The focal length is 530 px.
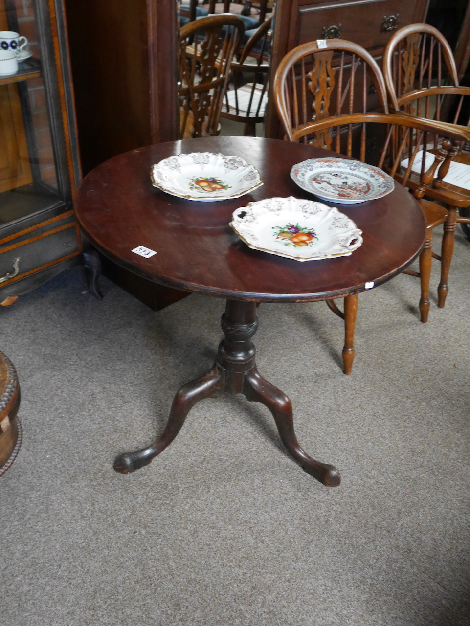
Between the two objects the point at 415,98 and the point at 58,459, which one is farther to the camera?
the point at 415,98

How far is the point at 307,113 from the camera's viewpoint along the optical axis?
2.32 metres

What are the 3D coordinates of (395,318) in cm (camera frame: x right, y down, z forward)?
(67, 2, 220)

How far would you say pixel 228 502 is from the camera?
4.81 ft

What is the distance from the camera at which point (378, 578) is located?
132 centimetres

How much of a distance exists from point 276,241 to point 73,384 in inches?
40.4

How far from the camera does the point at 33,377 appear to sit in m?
1.80

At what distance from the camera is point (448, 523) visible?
1.45 metres

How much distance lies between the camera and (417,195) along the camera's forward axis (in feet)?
5.93

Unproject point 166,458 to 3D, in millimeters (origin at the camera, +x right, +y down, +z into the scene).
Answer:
(-203, 431, 1571)

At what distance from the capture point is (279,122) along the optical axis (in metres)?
2.15

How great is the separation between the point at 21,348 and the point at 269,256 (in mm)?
1207

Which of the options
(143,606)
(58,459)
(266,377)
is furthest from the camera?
(266,377)

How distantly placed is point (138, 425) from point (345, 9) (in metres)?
1.84

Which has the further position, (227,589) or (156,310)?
(156,310)

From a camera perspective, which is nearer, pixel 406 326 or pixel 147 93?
pixel 147 93

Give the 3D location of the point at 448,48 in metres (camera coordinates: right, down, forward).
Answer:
(0.93, -1.15, 2.29)

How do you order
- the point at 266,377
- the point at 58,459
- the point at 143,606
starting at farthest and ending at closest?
the point at 266,377 → the point at 58,459 → the point at 143,606

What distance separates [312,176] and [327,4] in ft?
3.61

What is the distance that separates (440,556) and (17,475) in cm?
117

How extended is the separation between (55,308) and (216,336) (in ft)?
2.17

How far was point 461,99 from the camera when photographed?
92.7 inches

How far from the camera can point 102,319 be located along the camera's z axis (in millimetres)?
2064
